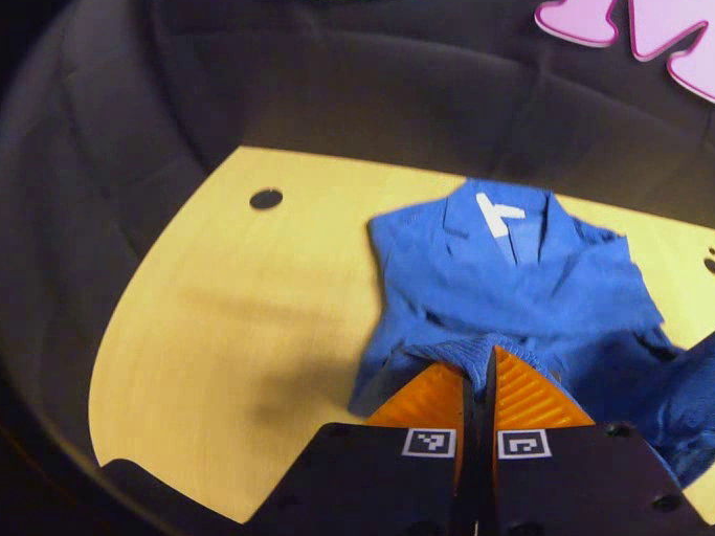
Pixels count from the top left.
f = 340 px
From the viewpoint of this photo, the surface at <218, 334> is 35 centimetres away.
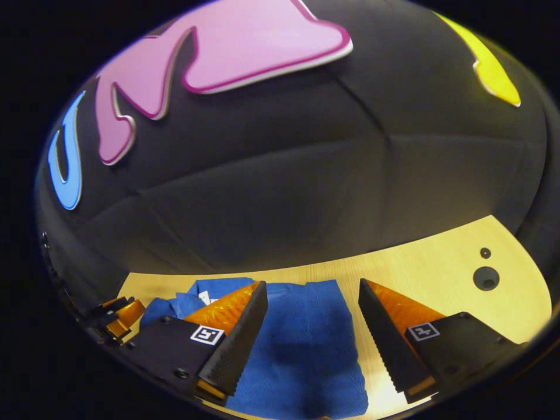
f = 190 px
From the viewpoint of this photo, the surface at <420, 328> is 5 centimetres away.
